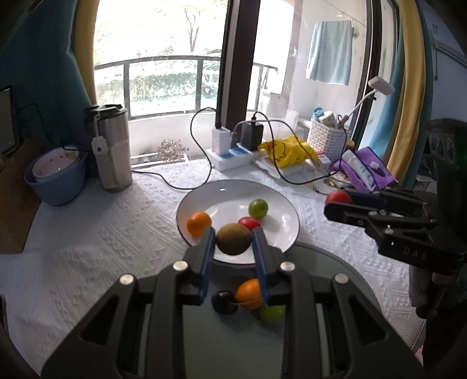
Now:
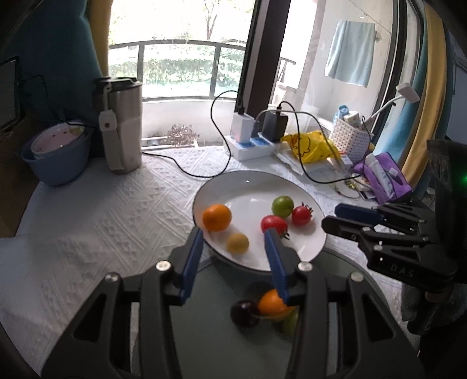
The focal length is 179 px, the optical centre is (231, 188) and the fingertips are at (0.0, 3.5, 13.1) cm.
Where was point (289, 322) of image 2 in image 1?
[264, 309]
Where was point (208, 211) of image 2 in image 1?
[191, 218]
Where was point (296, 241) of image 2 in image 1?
[271, 239]
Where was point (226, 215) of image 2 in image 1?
[206, 221]
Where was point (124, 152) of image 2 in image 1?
[116, 172]
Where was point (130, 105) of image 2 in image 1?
[118, 131]
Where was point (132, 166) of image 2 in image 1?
[124, 184]
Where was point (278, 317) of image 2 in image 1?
[253, 304]
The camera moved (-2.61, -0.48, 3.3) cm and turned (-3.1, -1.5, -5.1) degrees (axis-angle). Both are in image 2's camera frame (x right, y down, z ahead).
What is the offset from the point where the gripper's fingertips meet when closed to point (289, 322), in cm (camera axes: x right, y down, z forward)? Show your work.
In image 1: (264, 309)
Lens distortion: too large to triangulate
Depth ≈ 12.2 cm
Right of the camera ≈ 5.2 cm
Down from the camera ≈ 12.2 cm
From the fingertips = (right, down, depth) − fingertips = (5.2, 12.2, 12.2) − (0.0, 3.5, 13.1) = (5.2, 8.7, -0.9) cm
Between the fingers? no
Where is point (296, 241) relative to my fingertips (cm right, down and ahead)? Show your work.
In image 1: (271, 239)
Lens distortion: too large to triangulate
Depth ≈ 21.4 cm
Right of the camera ≈ 8.3 cm
Down from the camera ≈ 7.0 cm
From the fingertips = (right, down, depth) − fingertips = (8.3, 7.0, 21.4) − (0.0, 3.5, 13.1) = (8.3, 3.5, 8.3) cm
Between the fingers? no
